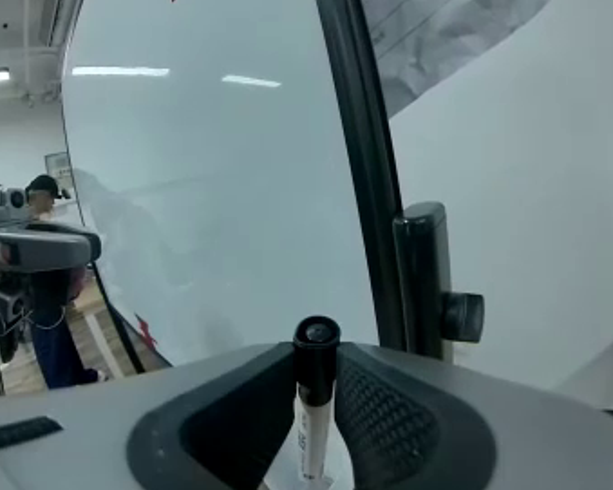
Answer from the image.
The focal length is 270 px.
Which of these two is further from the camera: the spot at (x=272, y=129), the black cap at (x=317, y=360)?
spot at (x=272, y=129)
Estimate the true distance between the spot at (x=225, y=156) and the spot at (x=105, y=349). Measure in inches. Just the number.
67.7
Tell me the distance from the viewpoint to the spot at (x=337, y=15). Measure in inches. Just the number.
4.3
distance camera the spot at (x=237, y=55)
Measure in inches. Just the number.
6.3
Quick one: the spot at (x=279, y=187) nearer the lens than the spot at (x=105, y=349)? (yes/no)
yes
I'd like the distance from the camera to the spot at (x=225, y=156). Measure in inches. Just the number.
8.0
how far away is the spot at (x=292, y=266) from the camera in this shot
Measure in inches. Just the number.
7.7
